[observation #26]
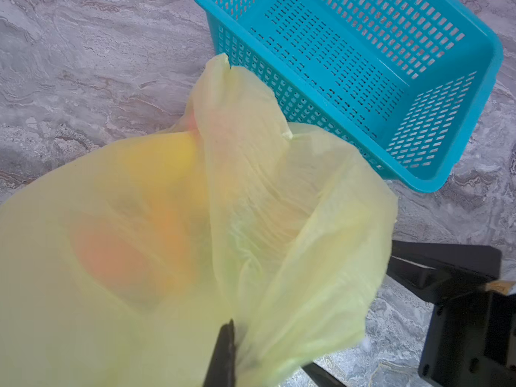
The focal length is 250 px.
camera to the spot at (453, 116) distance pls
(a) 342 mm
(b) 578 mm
(a)
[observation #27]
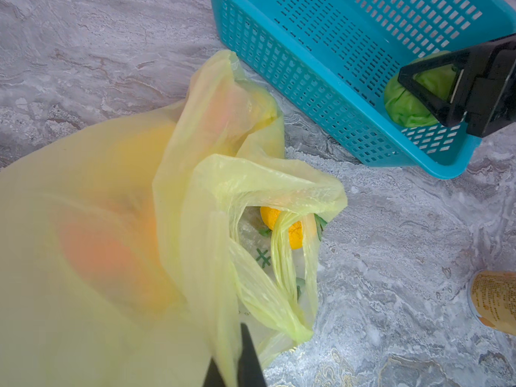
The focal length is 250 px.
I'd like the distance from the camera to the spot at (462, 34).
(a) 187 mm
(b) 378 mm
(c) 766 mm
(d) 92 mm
(b)
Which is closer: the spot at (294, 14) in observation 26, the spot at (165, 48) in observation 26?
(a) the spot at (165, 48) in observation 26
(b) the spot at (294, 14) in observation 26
(a)
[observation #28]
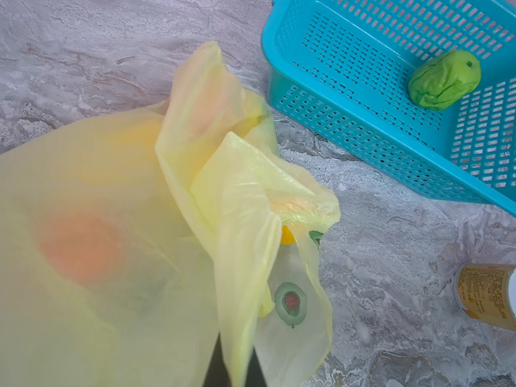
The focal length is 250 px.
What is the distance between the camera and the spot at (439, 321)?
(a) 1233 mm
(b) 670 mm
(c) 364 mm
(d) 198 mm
(c)
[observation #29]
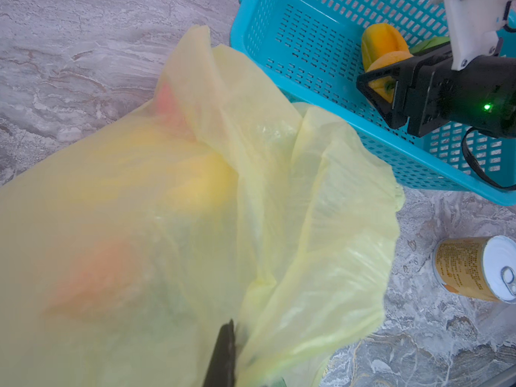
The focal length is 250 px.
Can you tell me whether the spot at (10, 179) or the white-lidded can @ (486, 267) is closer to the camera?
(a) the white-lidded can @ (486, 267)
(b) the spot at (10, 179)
(b)
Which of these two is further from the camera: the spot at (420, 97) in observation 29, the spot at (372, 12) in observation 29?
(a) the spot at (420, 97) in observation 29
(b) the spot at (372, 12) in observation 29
(b)
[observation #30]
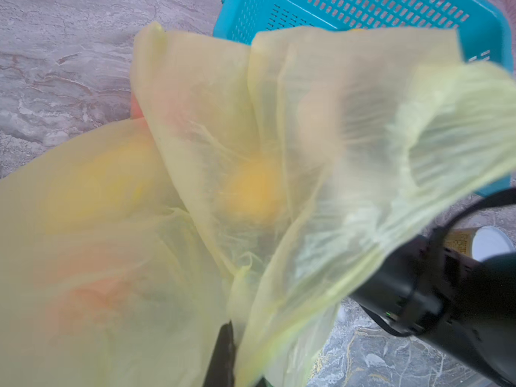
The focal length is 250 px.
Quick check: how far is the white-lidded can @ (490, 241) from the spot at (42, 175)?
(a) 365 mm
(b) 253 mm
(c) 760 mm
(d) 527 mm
(d)
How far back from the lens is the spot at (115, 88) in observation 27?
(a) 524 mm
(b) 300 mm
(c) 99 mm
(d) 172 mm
(b)
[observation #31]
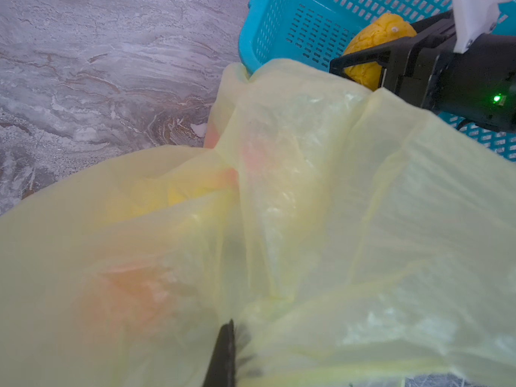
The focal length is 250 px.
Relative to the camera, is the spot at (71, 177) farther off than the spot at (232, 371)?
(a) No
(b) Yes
(b)
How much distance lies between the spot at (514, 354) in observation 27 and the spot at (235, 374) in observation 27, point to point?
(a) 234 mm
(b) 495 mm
(b)
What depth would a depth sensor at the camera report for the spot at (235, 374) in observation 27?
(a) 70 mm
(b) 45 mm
(a)
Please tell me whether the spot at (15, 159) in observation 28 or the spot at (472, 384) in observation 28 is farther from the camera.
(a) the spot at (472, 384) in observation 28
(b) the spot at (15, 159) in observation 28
(a)
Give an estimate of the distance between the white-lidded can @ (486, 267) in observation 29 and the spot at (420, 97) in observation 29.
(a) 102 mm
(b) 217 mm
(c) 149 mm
(b)
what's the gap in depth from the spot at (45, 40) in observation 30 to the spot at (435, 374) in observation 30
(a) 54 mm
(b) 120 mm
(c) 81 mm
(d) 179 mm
(c)
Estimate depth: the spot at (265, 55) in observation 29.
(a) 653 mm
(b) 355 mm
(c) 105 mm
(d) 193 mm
(b)
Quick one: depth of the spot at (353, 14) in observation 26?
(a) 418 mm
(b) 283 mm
(a)
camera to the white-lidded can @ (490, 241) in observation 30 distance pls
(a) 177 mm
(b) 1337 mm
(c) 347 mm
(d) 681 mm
(c)
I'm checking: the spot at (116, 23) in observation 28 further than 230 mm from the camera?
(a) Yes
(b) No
(a)
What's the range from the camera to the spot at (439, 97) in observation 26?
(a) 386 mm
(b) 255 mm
(a)
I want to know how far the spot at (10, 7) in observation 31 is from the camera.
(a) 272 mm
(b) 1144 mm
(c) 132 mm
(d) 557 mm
(a)
